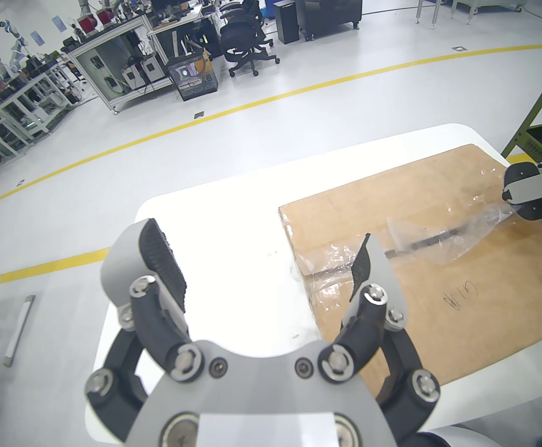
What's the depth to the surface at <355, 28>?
2669 millimetres

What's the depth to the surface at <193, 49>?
2604 millimetres

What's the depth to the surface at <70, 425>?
840 millimetres

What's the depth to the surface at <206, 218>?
545 millimetres

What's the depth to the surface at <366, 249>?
108 millimetres

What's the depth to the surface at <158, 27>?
2154 millimetres

